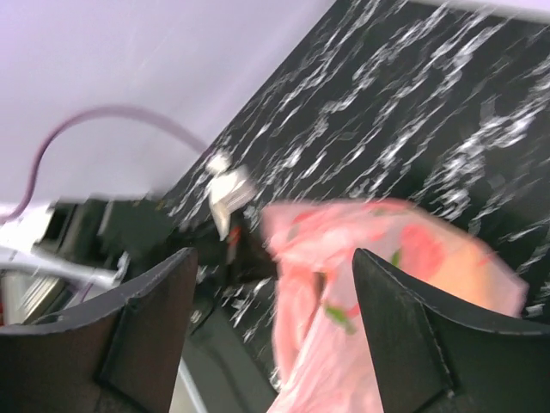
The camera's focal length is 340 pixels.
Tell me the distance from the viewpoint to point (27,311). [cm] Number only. 91.6
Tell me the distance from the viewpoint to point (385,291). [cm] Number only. 10.5
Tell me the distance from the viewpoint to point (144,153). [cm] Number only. 81.3
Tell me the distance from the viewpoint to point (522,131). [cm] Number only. 47.2
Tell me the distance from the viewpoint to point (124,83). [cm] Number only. 70.0
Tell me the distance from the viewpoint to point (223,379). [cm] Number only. 54.9
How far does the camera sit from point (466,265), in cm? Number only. 37.8
